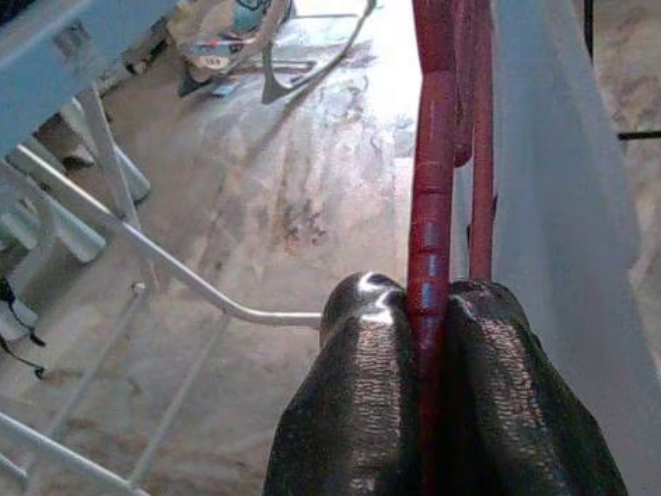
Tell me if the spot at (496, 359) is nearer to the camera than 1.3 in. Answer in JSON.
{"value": false}
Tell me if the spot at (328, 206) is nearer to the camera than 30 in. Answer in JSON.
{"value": false}
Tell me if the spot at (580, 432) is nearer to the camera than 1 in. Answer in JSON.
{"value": false}
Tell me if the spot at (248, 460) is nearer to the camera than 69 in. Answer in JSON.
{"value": true}
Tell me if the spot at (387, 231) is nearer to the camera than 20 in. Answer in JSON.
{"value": false}
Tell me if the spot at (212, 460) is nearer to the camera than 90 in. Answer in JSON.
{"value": true}
